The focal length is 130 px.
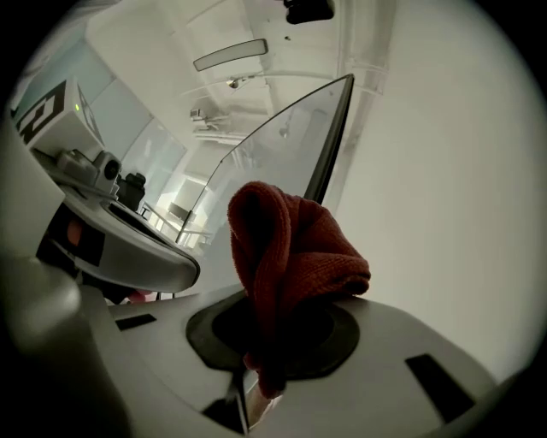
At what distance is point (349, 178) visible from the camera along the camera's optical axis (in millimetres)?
1846

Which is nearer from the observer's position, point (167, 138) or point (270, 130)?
point (270, 130)

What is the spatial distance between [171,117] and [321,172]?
3.627 m

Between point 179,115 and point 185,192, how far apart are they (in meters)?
1.864

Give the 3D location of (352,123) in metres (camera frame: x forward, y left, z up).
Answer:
(1.573, -1.201, 1.467)

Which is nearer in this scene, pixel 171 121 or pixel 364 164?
pixel 364 164

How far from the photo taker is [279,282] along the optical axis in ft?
0.232

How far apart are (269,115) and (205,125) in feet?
5.253

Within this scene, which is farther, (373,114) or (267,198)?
(373,114)

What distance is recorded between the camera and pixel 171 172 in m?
2.554

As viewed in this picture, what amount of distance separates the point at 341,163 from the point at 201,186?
3.077 metres

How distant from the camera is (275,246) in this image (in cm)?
7.1

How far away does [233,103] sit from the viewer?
2.346 metres

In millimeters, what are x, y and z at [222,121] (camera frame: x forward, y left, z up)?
(2378, 1181, 2138)

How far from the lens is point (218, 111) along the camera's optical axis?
8.899 ft

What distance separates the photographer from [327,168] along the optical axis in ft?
0.496

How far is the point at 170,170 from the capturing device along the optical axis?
2510mm
